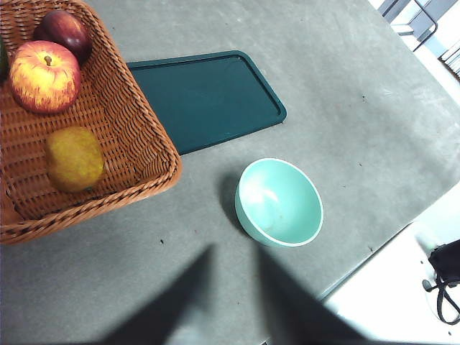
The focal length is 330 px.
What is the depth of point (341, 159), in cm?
58.1
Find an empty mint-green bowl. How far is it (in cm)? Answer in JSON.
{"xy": [279, 203], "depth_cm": 46.7}
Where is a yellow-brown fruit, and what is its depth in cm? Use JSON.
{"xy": [73, 158], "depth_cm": 32.4}
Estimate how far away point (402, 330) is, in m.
0.45
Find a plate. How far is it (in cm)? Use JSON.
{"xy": [205, 96], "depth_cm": 51.6}
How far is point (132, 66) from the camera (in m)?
0.48
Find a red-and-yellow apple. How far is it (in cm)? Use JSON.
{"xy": [44, 75], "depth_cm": 33.4}
